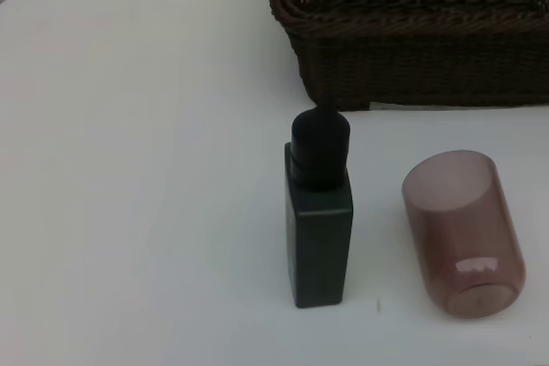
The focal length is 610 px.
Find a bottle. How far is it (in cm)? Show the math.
Location: (317, 184)
Opposite edges: (287, 208), (352, 206)
Span in pixels = sqrt((352 - 287)^2 + (208 - 206)^2) = 65 px
Physical span ≈ 3.6 cm
Distance from the camera = focal length * physical span / span in pixels = 610 * 3.6 / 65 = 33.8 cm
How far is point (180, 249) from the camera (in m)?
0.444
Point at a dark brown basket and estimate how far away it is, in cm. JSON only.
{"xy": [395, 52], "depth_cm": 47.3}
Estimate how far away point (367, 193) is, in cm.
48.3
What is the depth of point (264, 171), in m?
0.495
